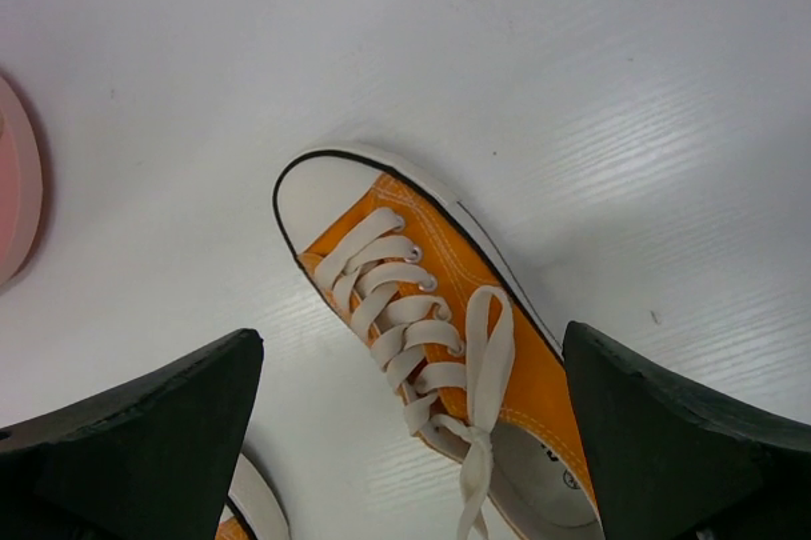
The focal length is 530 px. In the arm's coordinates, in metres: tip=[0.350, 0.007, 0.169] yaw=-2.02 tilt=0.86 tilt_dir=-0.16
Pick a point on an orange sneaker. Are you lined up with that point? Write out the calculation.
Orange sneaker: pixel (440, 346)
Where the gripper would land, going straight down: (483, 300)
Offset right in the picture: about -0.017 m
Offset up in the picture: about -0.020 m
Picture right, in the arm's axes = (cos(yaw), sin(yaw)) = (cos(-2.02), sin(-2.02)) = (-0.434, -0.901)
Picture up, in the arm's axes = (-sin(yaw), cos(yaw)) = (0.901, -0.434)
Move = offset right * picture right + offset up * picture up = -0.017 * (-0.434, -0.901) + (-0.020) * (0.901, -0.434) = (-0.011, 0.024) m
Target = tip + move = (0.350, 0.007) + (-0.011, 0.024) = (0.339, 0.031) m
Distance to move = sqrt((-0.011)^2 + 0.024^2) = 0.026 m
Lined up (within 0.02 m)? 0.026 >= 0.02, so no
